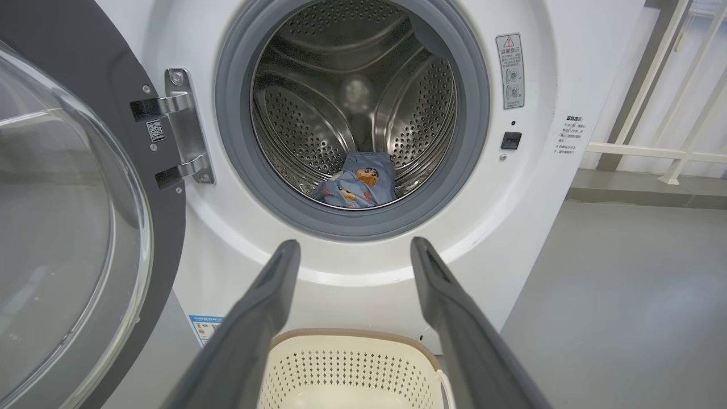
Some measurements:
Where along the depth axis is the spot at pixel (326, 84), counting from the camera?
Approx. 622 mm

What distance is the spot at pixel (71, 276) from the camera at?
Approx. 216 mm

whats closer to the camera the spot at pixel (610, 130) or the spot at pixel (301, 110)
The spot at pixel (301, 110)

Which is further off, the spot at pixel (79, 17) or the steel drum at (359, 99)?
The steel drum at (359, 99)

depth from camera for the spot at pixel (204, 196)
Approx. 364 mm

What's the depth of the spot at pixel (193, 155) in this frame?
Approx. 328 mm

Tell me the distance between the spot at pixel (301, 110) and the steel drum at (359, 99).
Approx. 139 mm

